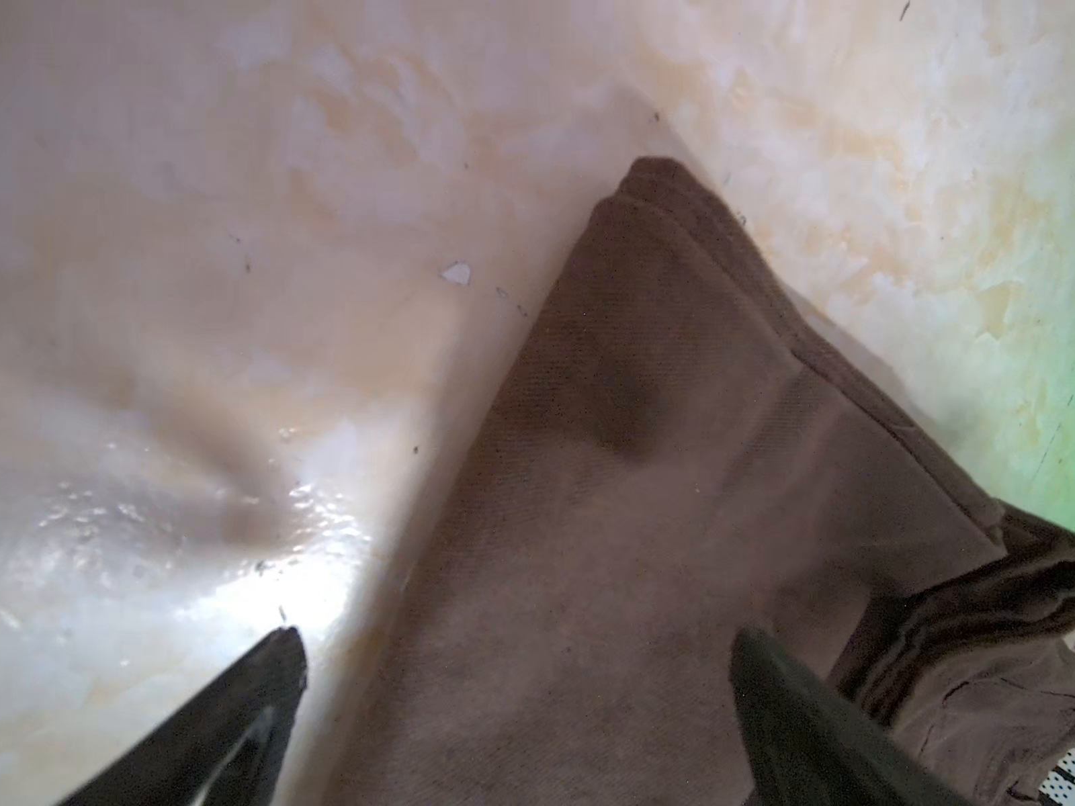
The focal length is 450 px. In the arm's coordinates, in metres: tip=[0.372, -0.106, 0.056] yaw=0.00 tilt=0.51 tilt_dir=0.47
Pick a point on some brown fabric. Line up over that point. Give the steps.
Brown fabric: at (759, 482)
Spot straight below the gripper: (453, 557)
Gap right in the picture ≈ 0.115 m
Gap up in the picture ≈ 0.003 m
Picture right, in the arm's axes = (cos(yaw), sin(yaw)) = (cos(0.00), sin(0.00)) = (1.000, 0.000)
Picture up, in the arm's axes = (-sin(yaw), cos(yaw)) = (0.000, 1.000)
Move = gap right × picture right + gap up × picture up = 0.115 × (1.000, 0.000) + 0.003 × (0.000, 1.000) = (0.115, 0.003) m
New position = tip + move = (0.372, -0.106) + (0.115, 0.003) = (0.487, -0.103) m
Distance to move = √(0.115² + 0.003²) = 0.115 m
Lined up before moving (within 0.02 m)? 0.115 ≥ 0.02, so no
